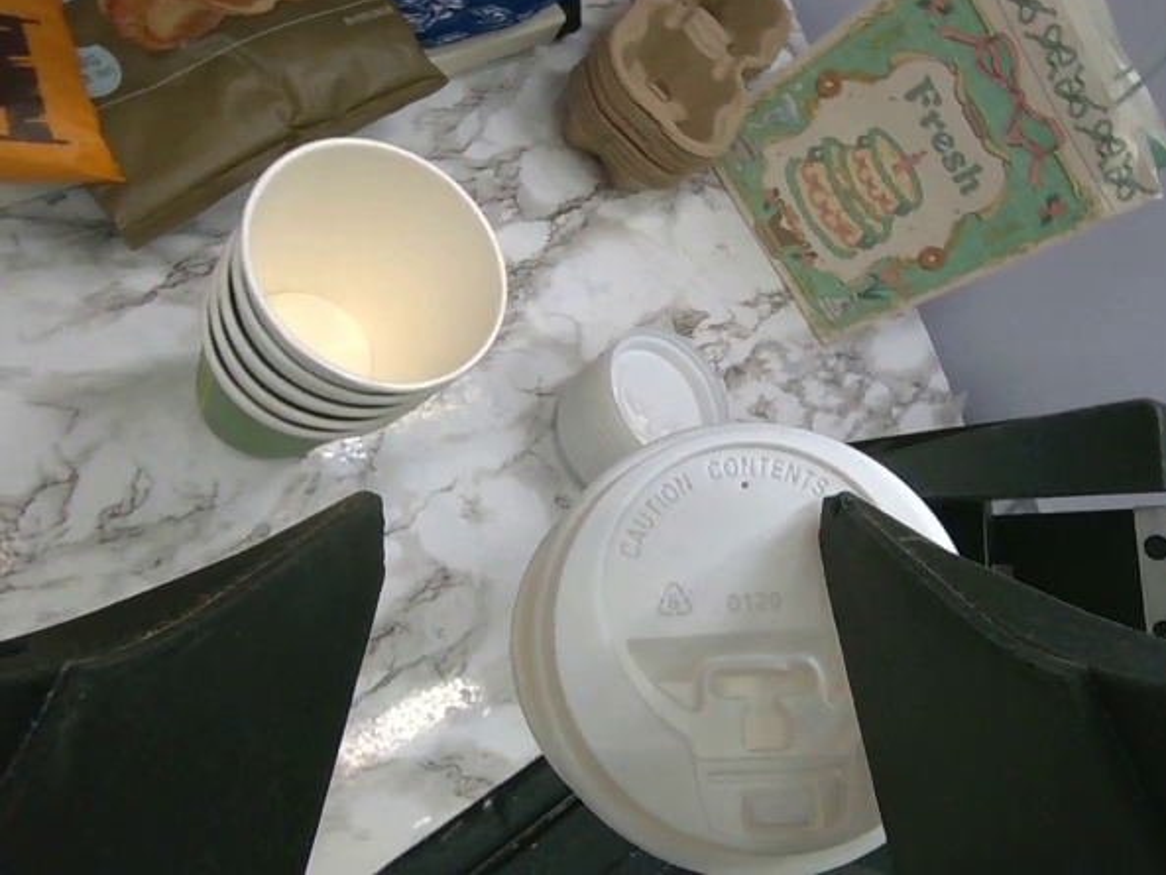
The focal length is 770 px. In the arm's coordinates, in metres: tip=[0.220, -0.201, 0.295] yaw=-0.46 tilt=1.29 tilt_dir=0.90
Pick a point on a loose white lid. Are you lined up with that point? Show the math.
Loose white lid: pixel (679, 610)
Where the gripper would land if lowered straight down: (557, 523)
Gap right in the picture: about 0.021 m
Gap up in the picture: about -0.018 m
Picture right, in the arm's axes = (cos(yaw), sin(yaw)) = (cos(-0.46), sin(-0.46)) = (0.896, -0.444)
Picture up, in the arm's axes = (-sin(yaw), cos(yaw)) = (0.444, 0.896)
Move = gap right * picture right + gap up * picture up = 0.021 * (0.896, -0.444) + (-0.018) * (0.444, 0.896) = (0.011, -0.025) m
New position = tip + move = (0.220, -0.201) + (0.011, -0.025) = (0.231, -0.226) m
Distance to move = sqrt(0.011^2 + (-0.025)^2) = 0.027 m
Lined up (within 0.02 m)? 0.027 >= 0.02, so no
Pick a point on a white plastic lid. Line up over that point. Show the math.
White plastic lid: pixel (718, 640)
Where the gripper would land if lowered straight down: (557, 523)
Gap right in the picture: about 0.027 m
Gap up in the picture: about -0.023 m
Picture right, in the arm's axes = (cos(yaw), sin(yaw)) = (cos(-0.46), sin(-0.46)) = (0.896, -0.444)
Picture up, in the arm's axes = (-sin(yaw), cos(yaw)) = (0.444, 0.896)
Move = gap right * picture right + gap up * picture up = 0.027 * (0.896, -0.444) + (-0.023) * (0.444, 0.896) = (0.014, -0.033) m
New position = tip + move = (0.220, -0.201) + (0.014, -0.033) = (0.234, -0.234) m
Distance to move = sqrt(0.014^2 + (-0.033)^2) = 0.036 m
Lined up already (within 0.02 m)? 0.036 >= 0.02, so no
